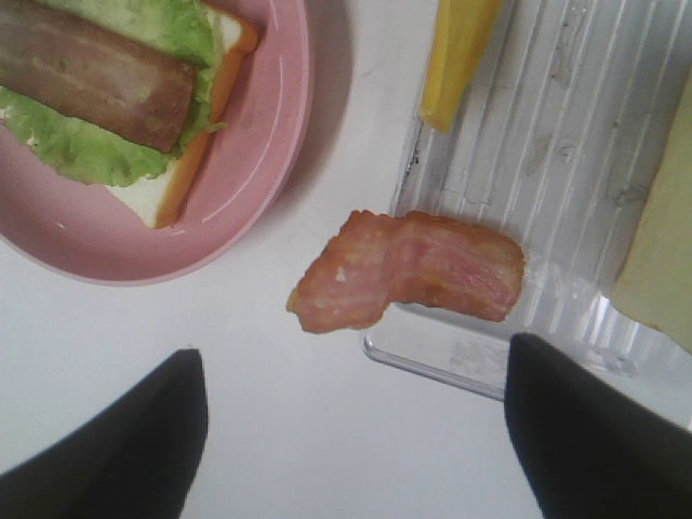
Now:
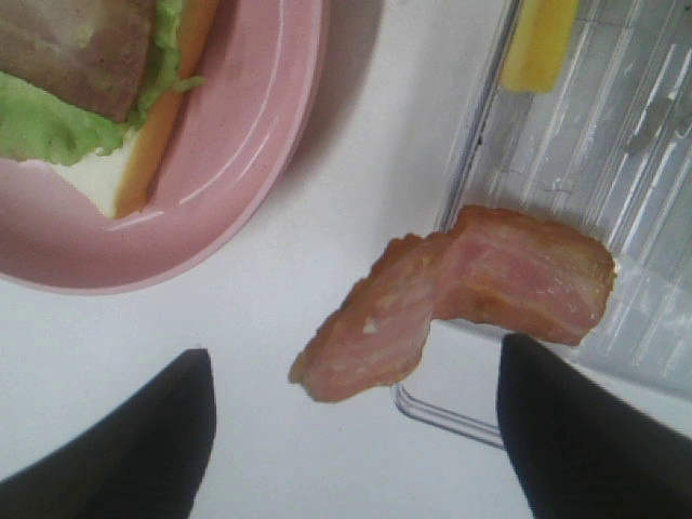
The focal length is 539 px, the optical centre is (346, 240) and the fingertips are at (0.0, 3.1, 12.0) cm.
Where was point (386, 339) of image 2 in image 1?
[353, 289]
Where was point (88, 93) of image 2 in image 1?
[144, 133]
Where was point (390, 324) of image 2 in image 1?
[356, 278]
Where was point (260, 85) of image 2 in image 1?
[265, 131]
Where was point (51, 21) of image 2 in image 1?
[120, 85]
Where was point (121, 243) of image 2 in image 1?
[157, 250]
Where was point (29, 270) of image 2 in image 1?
[86, 269]
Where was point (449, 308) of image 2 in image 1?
[406, 293]
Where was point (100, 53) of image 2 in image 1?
[154, 106]
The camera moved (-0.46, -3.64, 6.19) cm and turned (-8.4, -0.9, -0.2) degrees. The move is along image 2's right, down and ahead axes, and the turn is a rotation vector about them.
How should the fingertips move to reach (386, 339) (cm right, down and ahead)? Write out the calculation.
In image 1: (353, 289)
Lens distortion: small
Corrected for the turn = (353, 289) rotated by (8.4, 0.9, 0.2) degrees = (361, 210)
Parallax in y = 210 − 339 = -129 px
Pixels from centre = 210 − 240 = -30 px
Depth = (focal length × move down − pixels from centre × move ahead) / parallax = (539 × (-3.64) − (-30) × 6.19) / (-129) = (-1961.96 − (-185.7)) / (-129) = -1776.26 / (-129) = 13.8 cm
Right of the camera = (x − centre x) × depth / focal length = (386 − 346) × 13.8 / 539 = 1.0 cm
Down from the camera = (y − centre y) × depth / focal length = (339 − 240) × 13.8 / 539 = 2.5 cm
Offset = (right, down, depth) − fingertips = (1.0, 2.5, 13.8) − (0.0, 3.1, 12.0) = (1.0, -0.6, 1.8) cm
Between the fingers? no
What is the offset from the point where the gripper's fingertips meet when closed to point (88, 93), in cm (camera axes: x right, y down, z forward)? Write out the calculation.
In image 1: (144, 133)
Lens distortion: small
Corrected for the turn = (144, 133) rotated by (8.4, 0.9, 0.2) degrees = (146, 48)
Parallax in x = 146 − 88 = 58 px
Pixels from centre = 146 − 346 = -200 px
Depth = (focal length × move right − pixels from centre × move ahead) / parallax = (539 × (-0.46) − (-200) × 6.19) / 58 = (-247.94 − (-1238)) / 58 = 990.06 / 58 = 17.1 cm
Right of the camera = (x − centre x) × depth / focal length = (88 − 346) × 17.1 / 539 = -8.2 cm
Down from the camera = (y − centre y) × depth / focal length = (93 − 240) × 17.1 / 539 = -4.7 cm
Offset = (right, down, depth) − fingertips = (-8.2, -4.7, 17.1) − (0.0, 3.1, 12.0) = (-8.2, -7.8, 5.1) cm
Between the fingers? no
